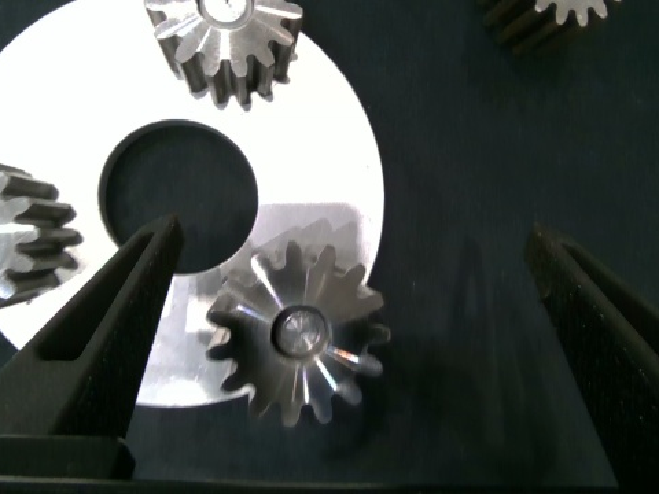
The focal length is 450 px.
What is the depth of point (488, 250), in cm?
17.6
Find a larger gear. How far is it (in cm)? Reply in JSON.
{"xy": [227, 39], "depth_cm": 12.9}
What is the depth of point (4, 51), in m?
0.136
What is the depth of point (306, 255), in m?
0.129
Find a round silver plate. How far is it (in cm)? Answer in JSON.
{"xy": [77, 87], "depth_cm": 14.0}
